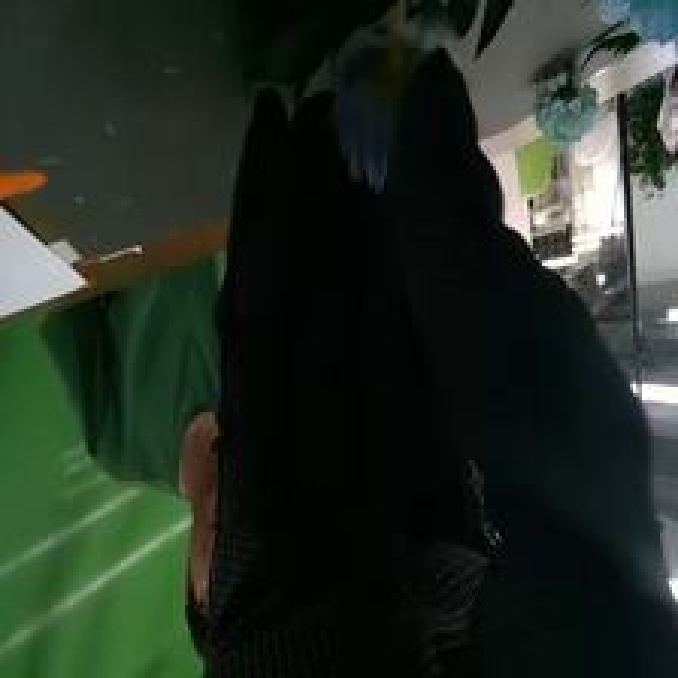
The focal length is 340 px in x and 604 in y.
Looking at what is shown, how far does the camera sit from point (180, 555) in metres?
1.156

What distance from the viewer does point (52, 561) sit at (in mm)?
979

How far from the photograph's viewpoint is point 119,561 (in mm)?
1062

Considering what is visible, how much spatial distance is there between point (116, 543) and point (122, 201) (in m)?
1.157

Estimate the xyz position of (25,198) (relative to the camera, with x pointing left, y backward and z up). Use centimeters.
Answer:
(11.2, -12.1, 2.8)

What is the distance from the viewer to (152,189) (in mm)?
158

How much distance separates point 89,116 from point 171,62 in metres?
0.027

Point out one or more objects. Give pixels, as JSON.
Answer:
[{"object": "blue flower", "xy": [567, 110]}]

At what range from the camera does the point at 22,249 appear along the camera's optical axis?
6.29 inches

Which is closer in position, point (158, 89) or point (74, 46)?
point (74, 46)

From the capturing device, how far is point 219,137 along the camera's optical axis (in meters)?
0.140

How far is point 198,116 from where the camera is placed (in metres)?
0.119

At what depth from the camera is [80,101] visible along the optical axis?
8.8 cm

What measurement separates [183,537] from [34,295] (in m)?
1.064

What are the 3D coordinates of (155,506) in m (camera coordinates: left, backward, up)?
(0.613, -1.119, -0.315)

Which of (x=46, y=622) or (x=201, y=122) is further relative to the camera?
(x=46, y=622)

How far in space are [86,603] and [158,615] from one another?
204 mm

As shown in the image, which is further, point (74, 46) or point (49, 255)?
point (49, 255)
